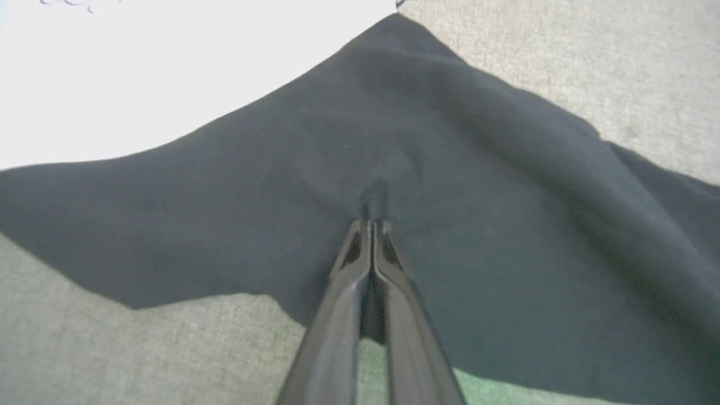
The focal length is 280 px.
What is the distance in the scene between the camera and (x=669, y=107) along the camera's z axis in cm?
13.1
